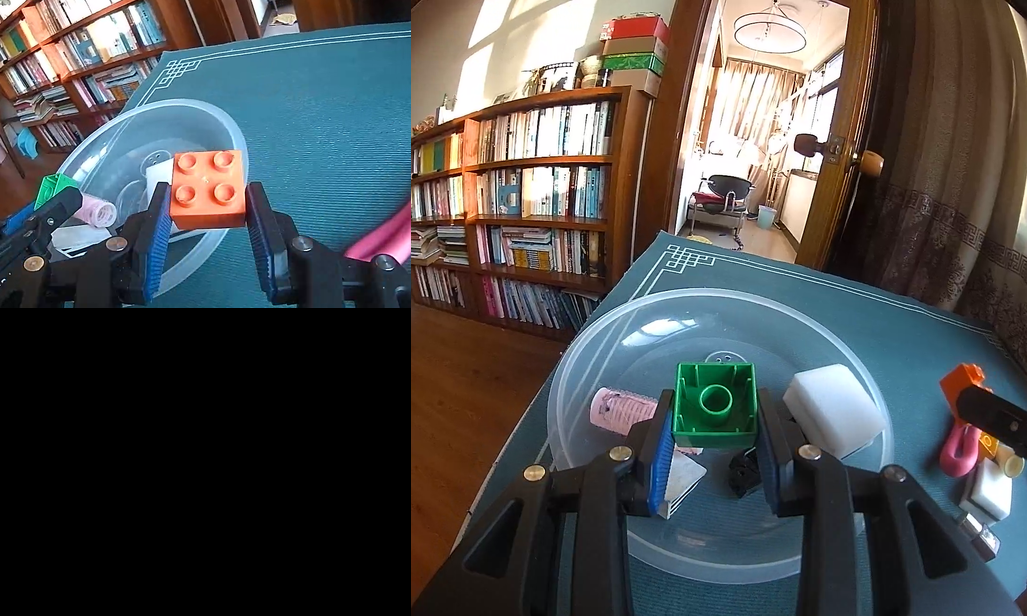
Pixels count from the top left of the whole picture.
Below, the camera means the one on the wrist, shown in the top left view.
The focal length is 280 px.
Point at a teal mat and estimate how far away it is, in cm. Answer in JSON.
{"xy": [371, 107], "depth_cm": 23.9}
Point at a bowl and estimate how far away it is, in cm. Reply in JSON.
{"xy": [211, 116], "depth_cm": 26.2}
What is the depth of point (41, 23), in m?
1.313
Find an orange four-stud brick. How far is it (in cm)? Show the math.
Location: (208, 189)
Endpoints: (171, 192), (245, 189)
Span in the image = sqrt((245 - 171)^2 + (192 - 189)^2) = 74 px
True span ≈ 3.0 cm
Depth = focal length * true span / span in the image = 280 * 3.0 / 74 = 11.4 cm
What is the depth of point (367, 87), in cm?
26.3
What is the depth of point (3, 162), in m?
2.296
